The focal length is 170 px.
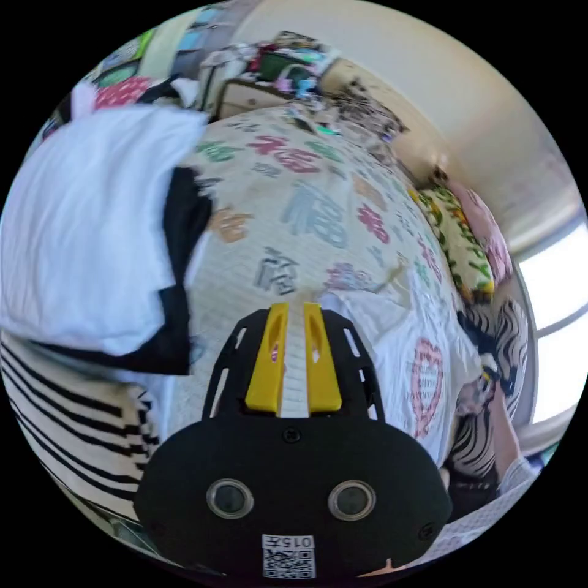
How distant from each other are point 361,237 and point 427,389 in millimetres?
422

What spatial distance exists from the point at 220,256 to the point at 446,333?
743mm

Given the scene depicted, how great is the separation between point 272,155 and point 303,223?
9.52 inches

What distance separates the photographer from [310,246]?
284 millimetres

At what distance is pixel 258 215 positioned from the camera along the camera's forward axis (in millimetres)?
251

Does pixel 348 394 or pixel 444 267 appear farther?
pixel 444 267

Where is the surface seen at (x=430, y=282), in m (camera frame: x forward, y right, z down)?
(0.517, 0.484, -0.065)

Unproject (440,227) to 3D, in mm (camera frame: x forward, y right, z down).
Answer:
(862, 962, -489)

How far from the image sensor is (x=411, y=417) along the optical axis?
0.917ft

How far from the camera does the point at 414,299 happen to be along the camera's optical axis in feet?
1.349

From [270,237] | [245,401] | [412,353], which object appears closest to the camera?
[245,401]

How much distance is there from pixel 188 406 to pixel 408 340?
0.426 metres

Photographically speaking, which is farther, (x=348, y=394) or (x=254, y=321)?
(x=254, y=321)

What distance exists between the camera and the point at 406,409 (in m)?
0.279

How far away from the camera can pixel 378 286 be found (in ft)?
1.129

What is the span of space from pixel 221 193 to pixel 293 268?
0.579ft

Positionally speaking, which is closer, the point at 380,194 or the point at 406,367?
the point at 406,367

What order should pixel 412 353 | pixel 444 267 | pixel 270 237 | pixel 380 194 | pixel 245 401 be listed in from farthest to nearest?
pixel 444 267
pixel 380 194
pixel 412 353
pixel 270 237
pixel 245 401

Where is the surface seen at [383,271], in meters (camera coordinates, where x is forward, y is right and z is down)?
(0.372, 0.200, -0.066)

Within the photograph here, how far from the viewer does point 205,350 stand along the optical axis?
6.68 inches

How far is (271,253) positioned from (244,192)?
0.432 ft

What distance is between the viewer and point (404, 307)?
373 millimetres

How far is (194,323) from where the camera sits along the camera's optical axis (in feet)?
0.565
